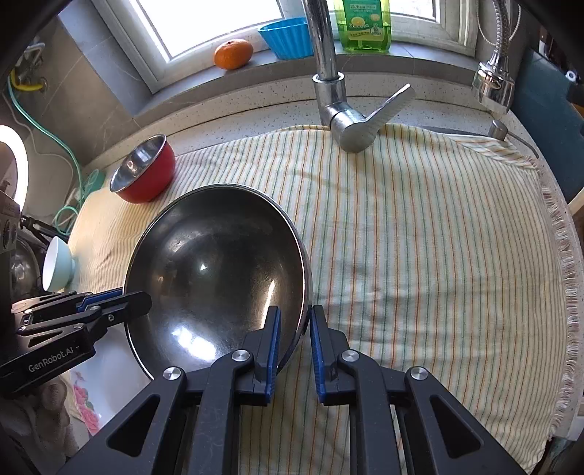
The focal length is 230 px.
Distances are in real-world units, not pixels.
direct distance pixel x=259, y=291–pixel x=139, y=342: 0.100 m
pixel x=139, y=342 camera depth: 0.128 m
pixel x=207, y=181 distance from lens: 0.260 m
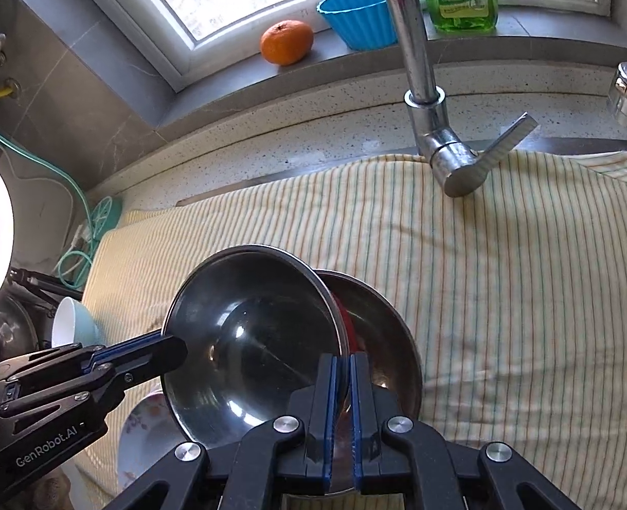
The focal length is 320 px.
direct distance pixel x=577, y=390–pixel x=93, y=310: 0.635 m
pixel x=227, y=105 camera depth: 0.439 m
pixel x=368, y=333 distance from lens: 0.176 m
